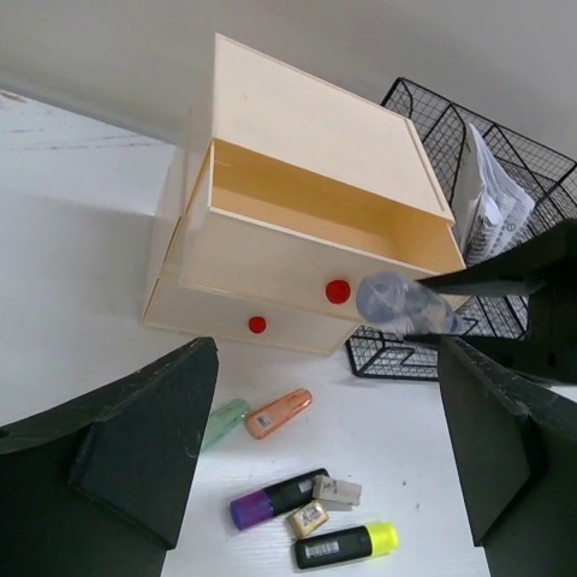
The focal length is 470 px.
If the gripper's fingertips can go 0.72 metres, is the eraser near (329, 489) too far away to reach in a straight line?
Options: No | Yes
No
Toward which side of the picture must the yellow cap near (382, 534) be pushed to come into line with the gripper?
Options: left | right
left
